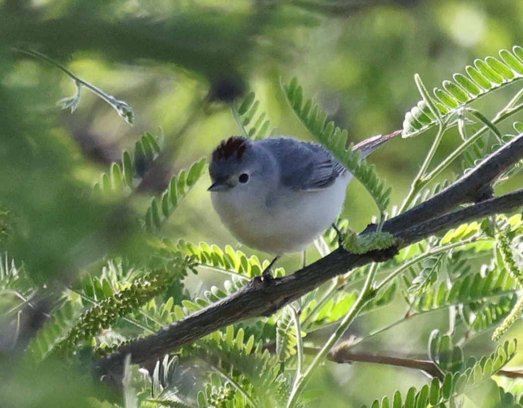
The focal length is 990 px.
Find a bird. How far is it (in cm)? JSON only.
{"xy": [279, 190], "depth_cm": 41.5}
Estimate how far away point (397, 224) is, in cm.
29.8
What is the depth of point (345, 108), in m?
0.52
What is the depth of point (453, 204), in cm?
29.9
